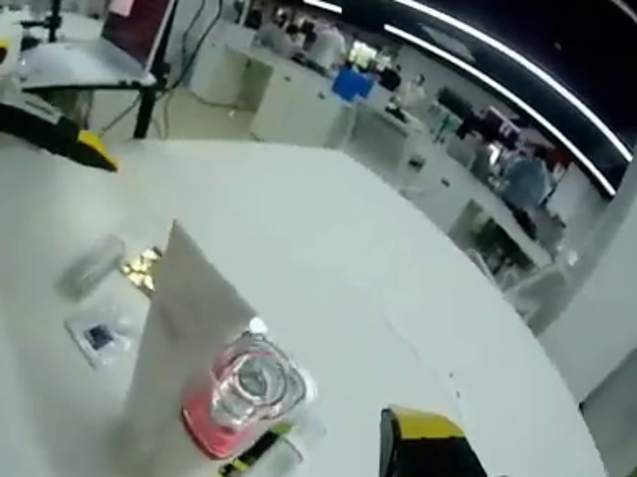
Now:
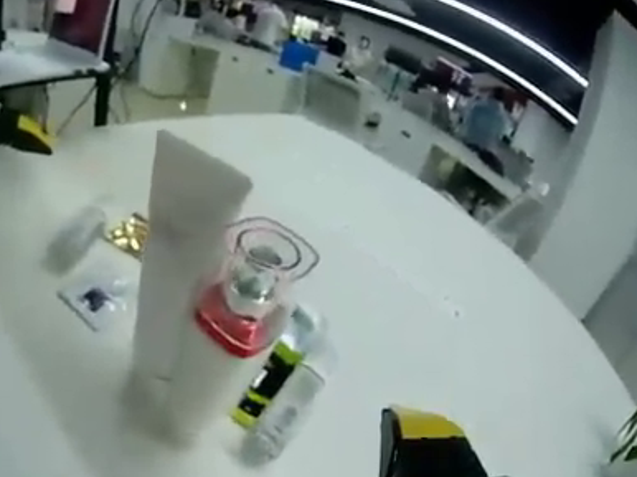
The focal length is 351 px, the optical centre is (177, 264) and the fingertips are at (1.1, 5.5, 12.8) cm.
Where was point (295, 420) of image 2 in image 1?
out of view
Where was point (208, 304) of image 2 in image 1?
[193, 406]
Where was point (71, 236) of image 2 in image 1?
[88, 265]
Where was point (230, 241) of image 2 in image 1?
[222, 359]
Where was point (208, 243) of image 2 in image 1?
[202, 350]
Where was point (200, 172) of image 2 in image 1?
[203, 281]
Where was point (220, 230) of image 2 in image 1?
[215, 346]
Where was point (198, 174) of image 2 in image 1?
[202, 281]
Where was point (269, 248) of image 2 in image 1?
[258, 371]
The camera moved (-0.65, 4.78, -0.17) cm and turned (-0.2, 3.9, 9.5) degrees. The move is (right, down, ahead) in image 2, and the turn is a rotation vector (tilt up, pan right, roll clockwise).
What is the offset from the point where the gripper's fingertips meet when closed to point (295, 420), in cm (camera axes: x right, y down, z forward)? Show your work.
In image 1: out of view, so can't triangulate
Depth ≈ 22.5 cm
Right of the camera ≈ 8.6 cm
Down from the camera ≈ 11.3 cm
Offset = (right, down, depth) − fingertips = (8.6, 11.3, 22.5) − (1.1, 5.5, 12.8) = (7.5, 5.8, 9.7) cm
If I closed now, would that point be between the fingertips? no
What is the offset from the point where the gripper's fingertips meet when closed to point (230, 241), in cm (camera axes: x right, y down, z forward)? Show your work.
In image 1: (222, 359)
Lens distortion: small
Without the rotation = (222, 359) rotated by (0.2, -3.9, -9.5) degrees = (213, 350)
Shift in y = 350 − 241 = 109 px
Pixels from centre = 350 − 264 = 86 px
Depth = (focal length × move down − pixels from centre × move ahead) ÷ shift = (351 × 4.78 − 86 × (-0.17)) ÷ 109 = (1677.78 − (-14.62)) ÷ 109 = 1692.4 ÷ 109 = 15.5 cm
Right of the camera = (x − centre x) × depth ÷ focal length = (230 − 177) × 15.5 ÷ 351 = 2.3 cm
Down from the camera = (y − centre y) × depth ÷ focal length = (241 − 264) × 15.5 ÷ 351 = -1.0 cm
Offset = (right, down, depth) − fingertips = (2.3, -1.0, 15.5) − (1.1, 5.5, 12.8) = (1.2, -6.5, 2.7) cm
If I closed now, would that point be between the fingertips? no
